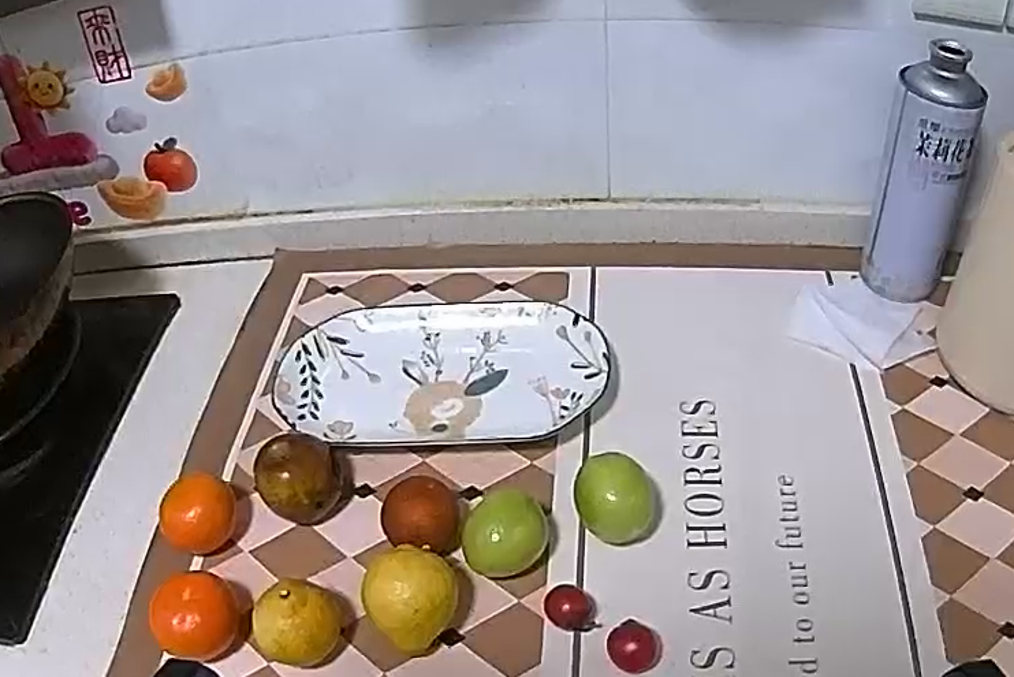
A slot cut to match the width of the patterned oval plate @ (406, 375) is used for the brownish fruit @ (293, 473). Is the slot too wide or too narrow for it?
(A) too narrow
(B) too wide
B
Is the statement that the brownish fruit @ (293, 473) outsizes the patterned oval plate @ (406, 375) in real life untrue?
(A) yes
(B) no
A
